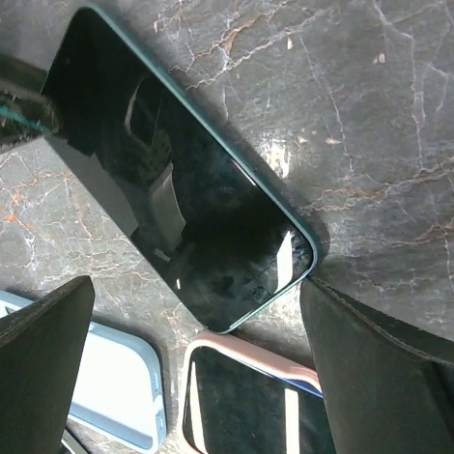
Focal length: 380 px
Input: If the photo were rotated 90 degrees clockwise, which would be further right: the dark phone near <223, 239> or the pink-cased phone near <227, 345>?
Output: The dark phone
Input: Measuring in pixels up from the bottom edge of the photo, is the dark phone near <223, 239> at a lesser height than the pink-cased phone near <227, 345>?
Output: No
